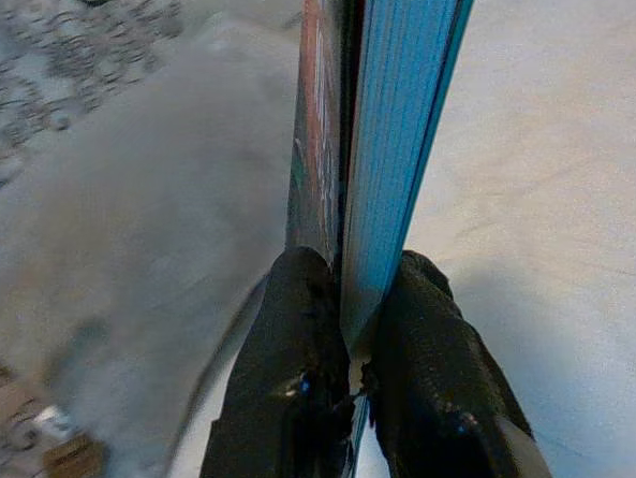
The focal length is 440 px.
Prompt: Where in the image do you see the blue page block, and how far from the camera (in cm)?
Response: 397,126, 6.1 cm

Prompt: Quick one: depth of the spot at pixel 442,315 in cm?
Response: approximately 6.8 cm

